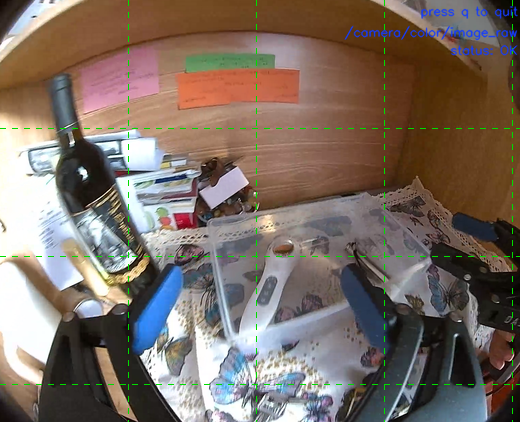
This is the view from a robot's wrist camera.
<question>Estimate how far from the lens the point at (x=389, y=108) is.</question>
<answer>Roughly 14.5 inches.</answer>
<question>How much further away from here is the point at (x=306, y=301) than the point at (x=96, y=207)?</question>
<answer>Roughly 3.4 inches.</answer>
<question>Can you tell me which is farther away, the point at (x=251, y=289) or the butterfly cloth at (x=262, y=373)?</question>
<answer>The point at (x=251, y=289).</answer>
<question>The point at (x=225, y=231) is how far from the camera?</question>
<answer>Roughly 12.2 inches.</answer>
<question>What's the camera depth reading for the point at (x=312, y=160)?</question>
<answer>Roughly 16.1 inches.</answer>
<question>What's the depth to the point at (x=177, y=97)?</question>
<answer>Roughly 11.0 inches.</answer>
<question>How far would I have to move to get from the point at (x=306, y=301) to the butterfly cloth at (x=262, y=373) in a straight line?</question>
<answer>Roughly 4.2 inches.</answer>
